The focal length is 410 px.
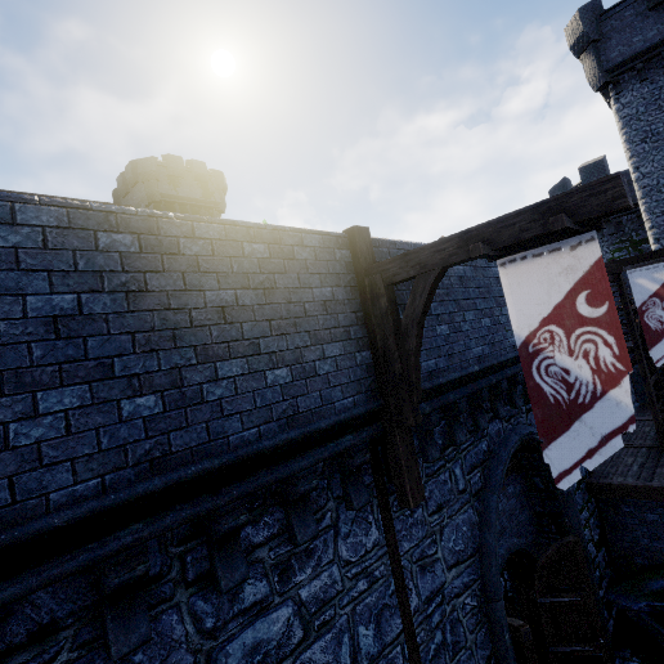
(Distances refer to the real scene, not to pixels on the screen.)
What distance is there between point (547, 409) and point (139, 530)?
4394 mm

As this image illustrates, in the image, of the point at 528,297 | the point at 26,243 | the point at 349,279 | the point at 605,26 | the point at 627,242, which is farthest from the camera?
the point at 627,242

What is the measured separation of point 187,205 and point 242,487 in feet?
118

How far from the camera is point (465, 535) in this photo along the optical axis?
771 centimetres

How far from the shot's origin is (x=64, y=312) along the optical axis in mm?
3363

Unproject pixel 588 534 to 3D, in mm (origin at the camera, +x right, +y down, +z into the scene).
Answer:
(7421, 5812, 12107)

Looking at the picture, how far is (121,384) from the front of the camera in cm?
357

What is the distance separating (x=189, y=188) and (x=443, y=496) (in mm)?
35513

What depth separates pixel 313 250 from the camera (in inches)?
216

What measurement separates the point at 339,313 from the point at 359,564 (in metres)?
3.42

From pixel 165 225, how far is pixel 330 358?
2501 mm

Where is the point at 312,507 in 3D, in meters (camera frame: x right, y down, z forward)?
(-0.25, 2.22, 5.37)

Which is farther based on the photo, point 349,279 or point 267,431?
point 349,279

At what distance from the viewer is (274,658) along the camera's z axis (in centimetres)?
468

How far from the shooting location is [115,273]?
368 cm

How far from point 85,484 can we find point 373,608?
14.4 ft

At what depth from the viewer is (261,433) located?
4.46 m

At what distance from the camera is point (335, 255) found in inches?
228

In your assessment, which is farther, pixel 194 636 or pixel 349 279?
pixel 349 279

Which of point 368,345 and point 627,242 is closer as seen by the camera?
point 368,345

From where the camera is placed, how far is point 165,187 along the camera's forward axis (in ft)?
112

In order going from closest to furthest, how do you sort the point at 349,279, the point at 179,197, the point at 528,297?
the point at 528,297
the point at 349,279
the point at 179,197

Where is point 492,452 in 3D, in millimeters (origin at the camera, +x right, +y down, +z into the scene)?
(3483, 2583, 9032)
